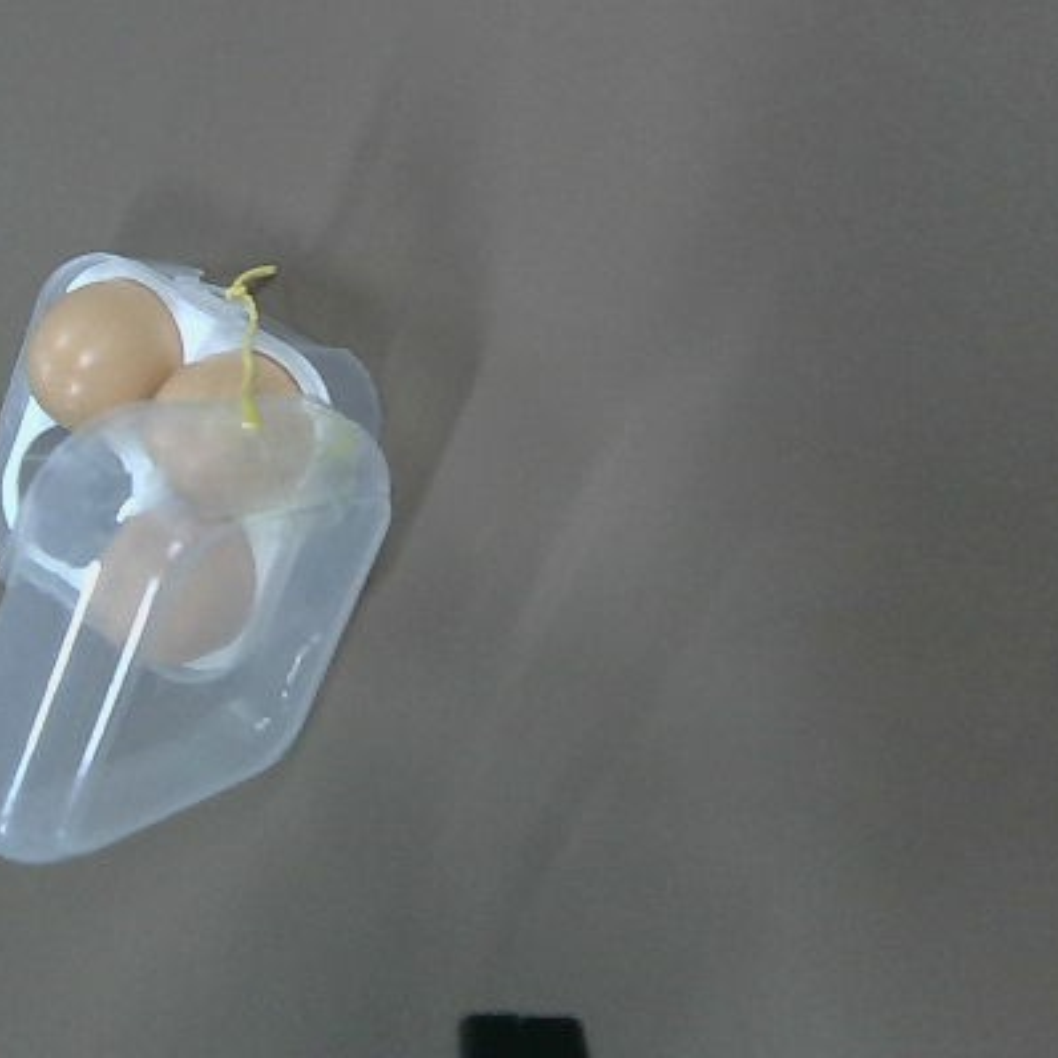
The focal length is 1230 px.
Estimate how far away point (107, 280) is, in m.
0.350
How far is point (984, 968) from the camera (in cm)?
29.5
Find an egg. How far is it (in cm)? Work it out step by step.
Position in the image: (107, 341)
Edges: (29, 376), (172, 319)
Span in pixels = √((172 - 29)² + (376 - 319)²) = 154 px
Physical span ≈ 4.1 cm
Distance = focal length × physical span / span in pixels = 1230 × 4.1 / 154 = 32.7 cm
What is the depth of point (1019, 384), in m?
0.281
